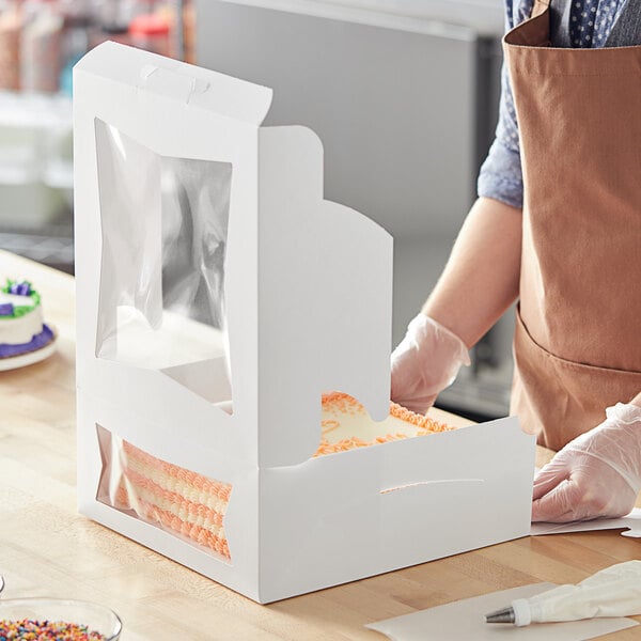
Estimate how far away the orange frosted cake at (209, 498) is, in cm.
206.8
